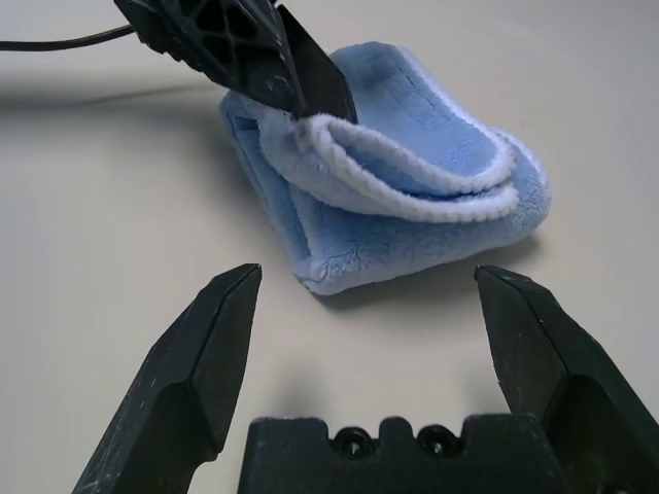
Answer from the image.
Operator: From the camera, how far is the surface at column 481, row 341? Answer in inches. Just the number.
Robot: 7.3
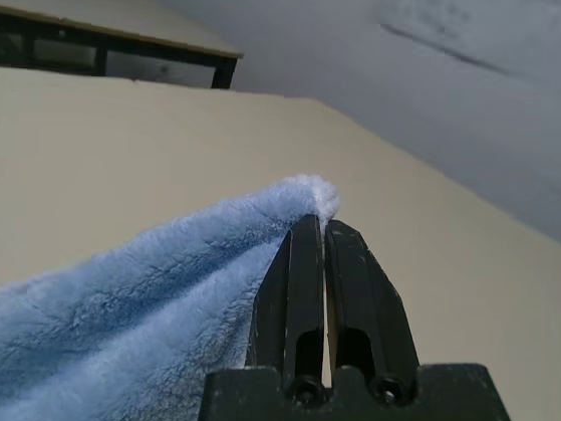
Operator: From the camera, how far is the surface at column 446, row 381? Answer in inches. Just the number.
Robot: 2.5
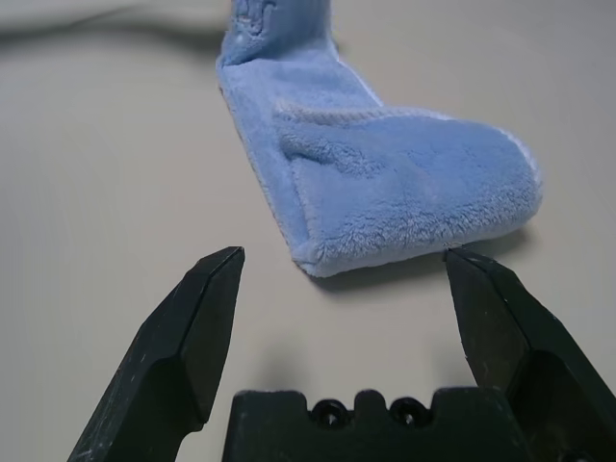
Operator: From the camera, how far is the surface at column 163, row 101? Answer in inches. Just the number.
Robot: 11.1
